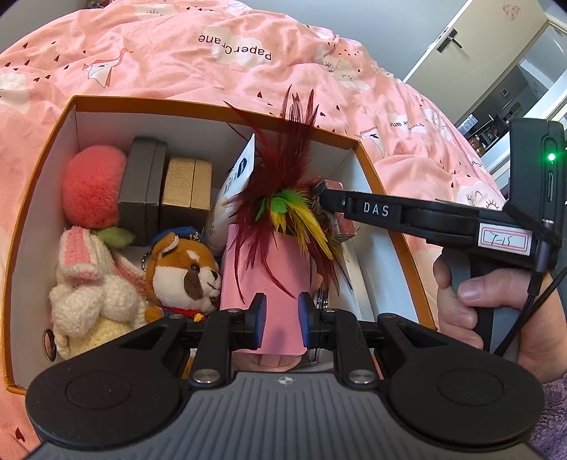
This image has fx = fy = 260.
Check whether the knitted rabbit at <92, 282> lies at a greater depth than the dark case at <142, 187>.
no
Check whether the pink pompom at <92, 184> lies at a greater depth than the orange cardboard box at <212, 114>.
no
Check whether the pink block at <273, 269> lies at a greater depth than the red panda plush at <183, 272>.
yes
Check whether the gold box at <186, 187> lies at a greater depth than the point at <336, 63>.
no
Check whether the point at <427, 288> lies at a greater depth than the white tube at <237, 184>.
yes
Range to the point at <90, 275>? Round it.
13 cm
